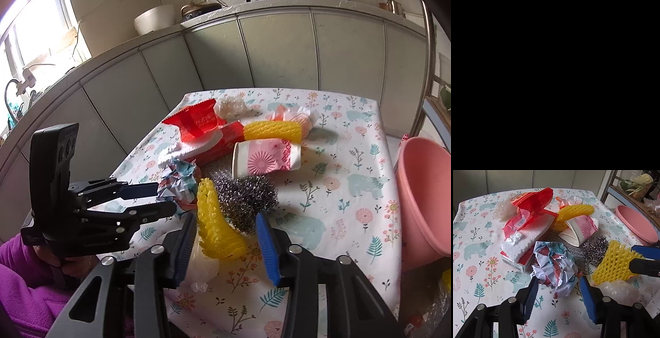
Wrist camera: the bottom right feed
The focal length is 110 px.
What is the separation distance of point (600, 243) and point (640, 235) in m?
0.229

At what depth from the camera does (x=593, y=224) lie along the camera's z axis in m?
0.222

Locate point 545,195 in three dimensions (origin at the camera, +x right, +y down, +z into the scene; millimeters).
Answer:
(-17, -84, 143)

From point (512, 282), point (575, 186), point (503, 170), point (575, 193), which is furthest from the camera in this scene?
point (575, 186)

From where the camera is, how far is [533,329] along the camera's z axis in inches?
4.48

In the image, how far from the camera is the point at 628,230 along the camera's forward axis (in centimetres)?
27.8

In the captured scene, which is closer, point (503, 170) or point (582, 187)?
point (503, 170)

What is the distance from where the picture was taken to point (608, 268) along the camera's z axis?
13.4cm

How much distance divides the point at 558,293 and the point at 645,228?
52.9cm

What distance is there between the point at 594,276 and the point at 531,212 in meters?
0.127

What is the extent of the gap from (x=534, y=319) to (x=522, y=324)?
0.203ft

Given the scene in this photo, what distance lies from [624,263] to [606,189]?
66.1 centimetres

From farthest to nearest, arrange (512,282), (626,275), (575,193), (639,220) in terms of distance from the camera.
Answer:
(639,220) → (575,193) → (512,282) → (626,275)

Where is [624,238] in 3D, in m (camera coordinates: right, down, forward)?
(0.188, -0.043, 0.264)

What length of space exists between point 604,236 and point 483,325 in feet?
0.908

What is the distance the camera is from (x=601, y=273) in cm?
14.5

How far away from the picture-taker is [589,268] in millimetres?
185

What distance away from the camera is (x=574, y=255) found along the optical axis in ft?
0.623

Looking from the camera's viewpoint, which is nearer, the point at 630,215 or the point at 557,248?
the point at 557,248

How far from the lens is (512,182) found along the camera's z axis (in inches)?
28.56

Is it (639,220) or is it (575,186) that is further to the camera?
(575,186)

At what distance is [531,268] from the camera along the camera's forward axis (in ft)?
0.557

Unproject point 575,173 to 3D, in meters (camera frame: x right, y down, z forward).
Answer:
(0.177, -0.762, 0.846)
